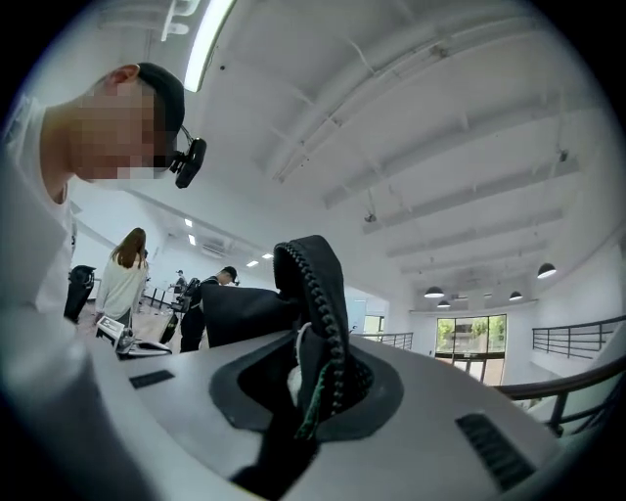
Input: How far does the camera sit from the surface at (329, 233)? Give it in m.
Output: 3.185 m
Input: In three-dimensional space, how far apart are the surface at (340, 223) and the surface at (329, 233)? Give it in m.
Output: 0.514 m
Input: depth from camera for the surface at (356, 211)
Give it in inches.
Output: 125.3 in
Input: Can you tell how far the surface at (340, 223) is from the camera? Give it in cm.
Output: 347.3 cm
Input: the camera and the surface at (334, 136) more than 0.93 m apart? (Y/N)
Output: Y
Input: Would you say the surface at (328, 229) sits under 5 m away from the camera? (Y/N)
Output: Y
